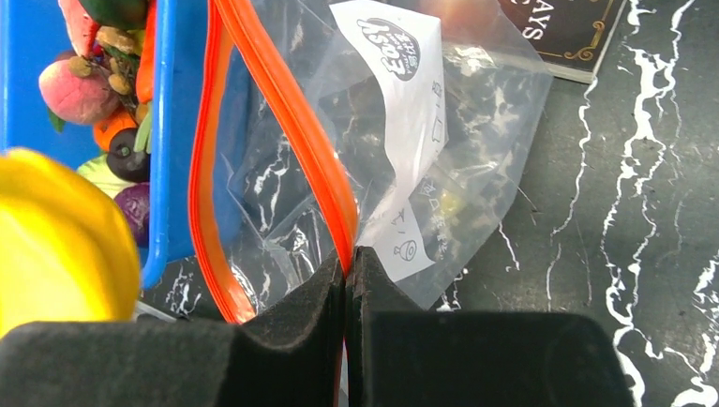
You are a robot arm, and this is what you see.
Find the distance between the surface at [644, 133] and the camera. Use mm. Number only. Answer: 275
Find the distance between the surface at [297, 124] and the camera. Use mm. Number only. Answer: 115
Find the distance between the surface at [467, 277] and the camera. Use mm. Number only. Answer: 340
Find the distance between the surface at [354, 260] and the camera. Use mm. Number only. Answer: 130
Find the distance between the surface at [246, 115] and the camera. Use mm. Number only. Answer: 456
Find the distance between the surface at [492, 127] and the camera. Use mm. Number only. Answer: 304
